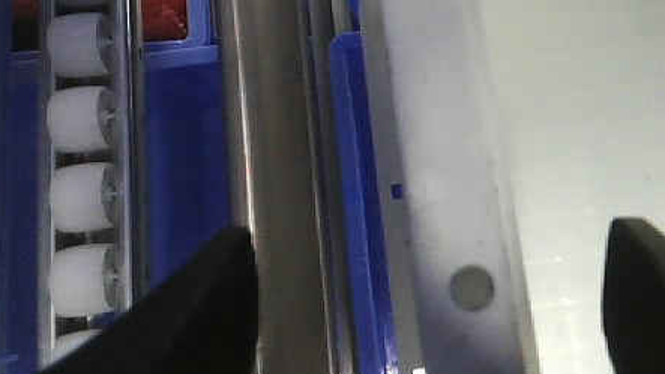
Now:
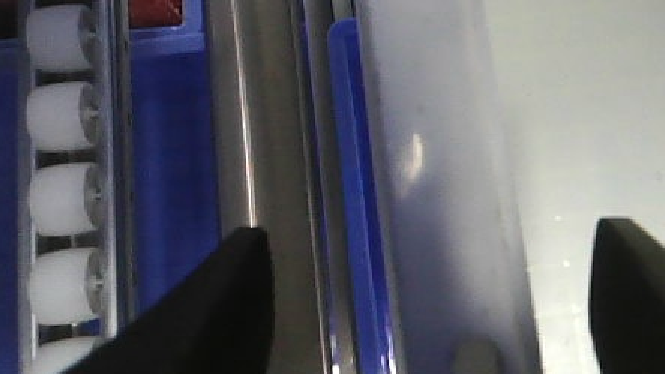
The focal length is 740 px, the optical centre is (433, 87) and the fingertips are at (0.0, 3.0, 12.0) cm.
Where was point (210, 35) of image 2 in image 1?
[222, 43]
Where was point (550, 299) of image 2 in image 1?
[542, 292]
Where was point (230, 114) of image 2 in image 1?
[240, 119]
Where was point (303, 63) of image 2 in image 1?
[309, 73]
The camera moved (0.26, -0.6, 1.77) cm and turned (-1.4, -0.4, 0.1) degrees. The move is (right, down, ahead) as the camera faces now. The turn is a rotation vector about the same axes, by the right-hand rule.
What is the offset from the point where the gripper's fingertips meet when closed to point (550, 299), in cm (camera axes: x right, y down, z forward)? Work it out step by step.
Same point in image 1: (542, 292)
Lens distortion: small
Without the rotation = (542, 292) rotated by (1.4, 0.4, -0.1) degrees = (547, 273)
Parallax in y = 273 − 299 = -26 px
Pixels from centre = 273 − 87 = 186 px
Depth = (focal length × move down − pixels from centre × move ahead) / parallax = (740 × (-0.6) − 186 × 1.77) / (-26) = (-444 − 329.22) / (-26) = -773.22 / (-26) = 29.7 cm
Right of the camera = (x − centre x) × depth / focal length = (550 − 433) × 29.7 / 740 = 4.7 cm
Down from the camera = (y − centre y) × depth / focal length = (299 − 87) × 29.7 / 740 = 8.5 cm
From the fingertips = (right, down, depth) − fingertips = (4.7, 8.5, 29.7) − (0.0, 3.0, 12.0) = (4.7, 5.5, 17.7) cm
If I closed now, would that point be between the fingertips? no
